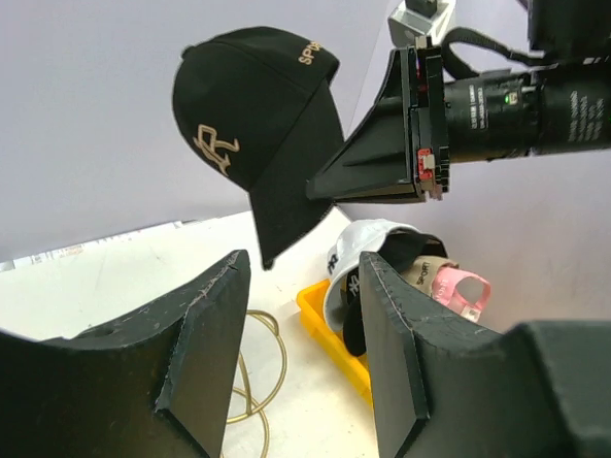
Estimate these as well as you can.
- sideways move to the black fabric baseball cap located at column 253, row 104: 48 millimeters to the left
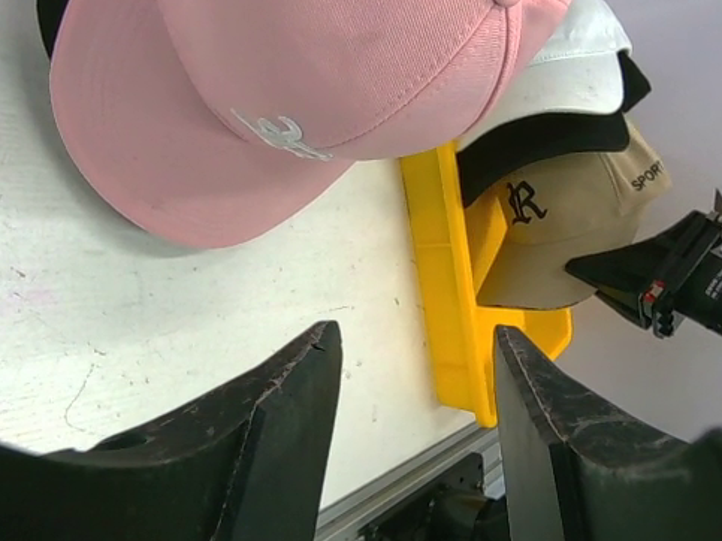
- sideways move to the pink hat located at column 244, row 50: 67 millimeters to the left
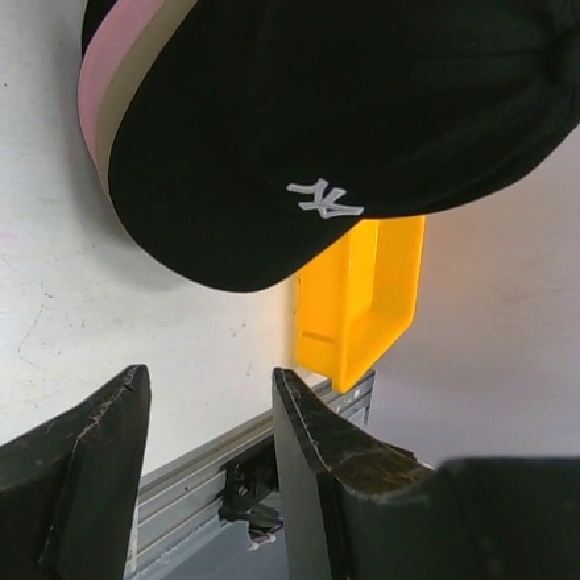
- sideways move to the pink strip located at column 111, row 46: 54 millimeters to the left
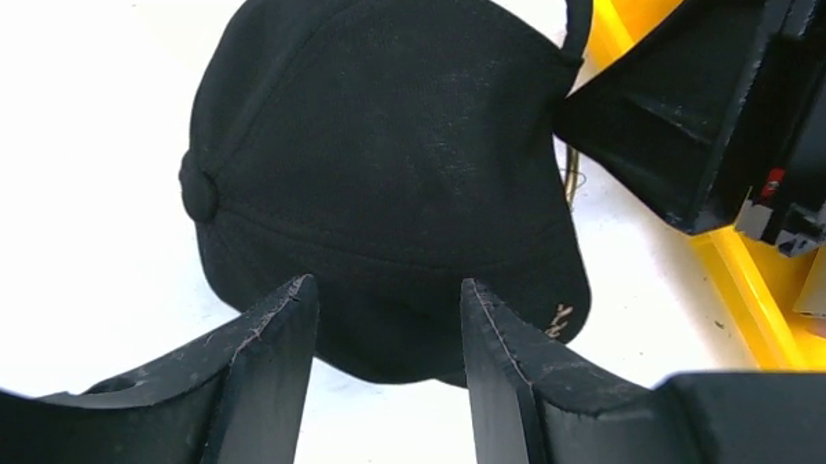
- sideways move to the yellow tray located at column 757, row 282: 220 millimeters to the right
